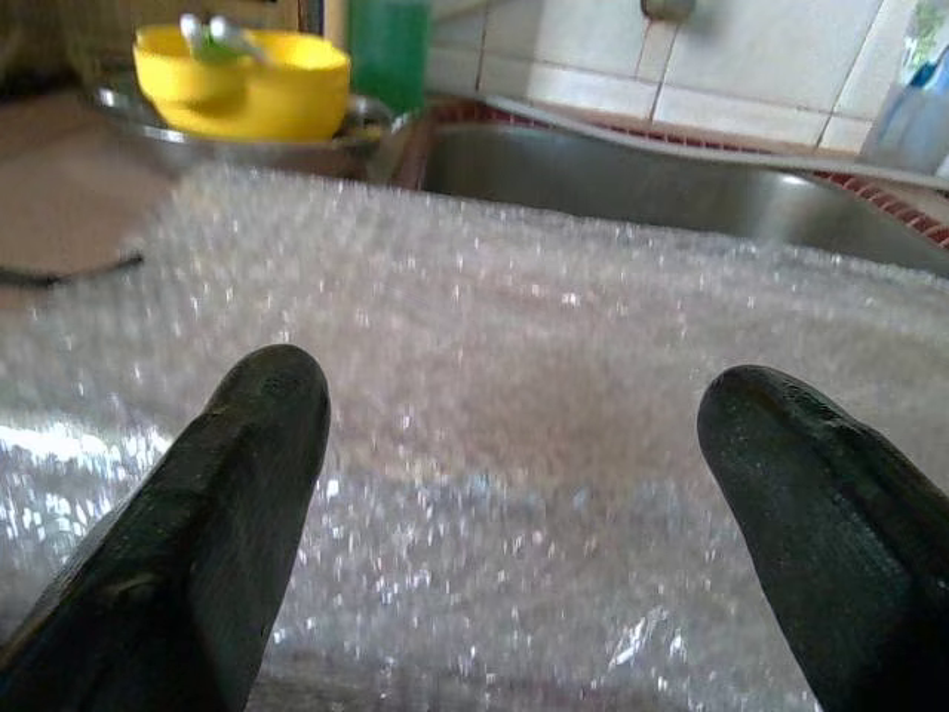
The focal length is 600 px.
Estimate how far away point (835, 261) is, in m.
0.281
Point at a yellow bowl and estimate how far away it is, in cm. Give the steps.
Position in the image: (242, 100)
Edges: (138, 79), (347, 90)
Size in pixels = sqrt((347 - 138)^2 + (90 - 79)^2) = 209 px
Physical size ≈ 10.0 cm
Distance from the camera = focal length * physical size / size in pixels = 600 * 10.0 / 209 = 28.7 cm
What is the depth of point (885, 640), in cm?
6.2
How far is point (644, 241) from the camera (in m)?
0.271
